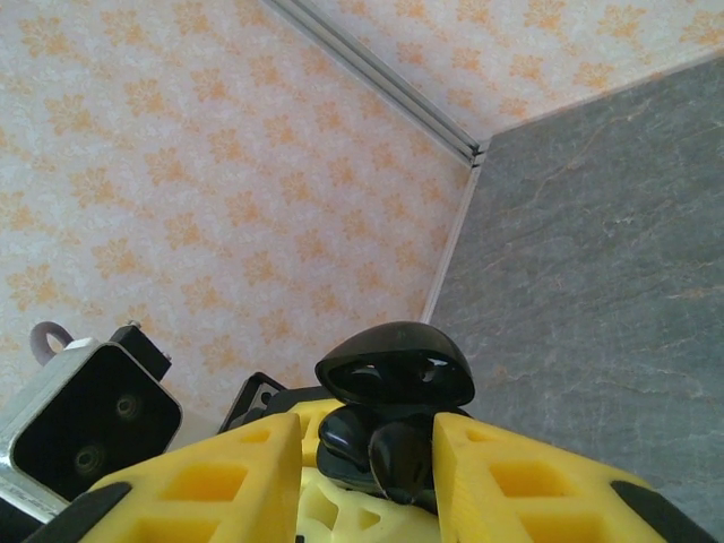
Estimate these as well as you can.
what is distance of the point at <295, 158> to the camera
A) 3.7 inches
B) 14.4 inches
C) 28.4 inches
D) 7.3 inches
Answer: C) 28.4 inches
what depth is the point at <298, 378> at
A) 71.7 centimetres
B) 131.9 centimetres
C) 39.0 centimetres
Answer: A) 71.7 centimetres
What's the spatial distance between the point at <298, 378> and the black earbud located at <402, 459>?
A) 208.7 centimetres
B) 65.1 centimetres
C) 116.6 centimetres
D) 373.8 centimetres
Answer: B) 65.1 centimetres
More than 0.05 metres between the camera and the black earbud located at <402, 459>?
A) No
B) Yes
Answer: B) Yes
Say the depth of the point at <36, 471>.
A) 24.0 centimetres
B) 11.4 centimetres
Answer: B) 11.4 centimetres
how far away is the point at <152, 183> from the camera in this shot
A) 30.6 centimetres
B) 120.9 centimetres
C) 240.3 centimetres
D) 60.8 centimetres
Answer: D) 60.8 centimetres
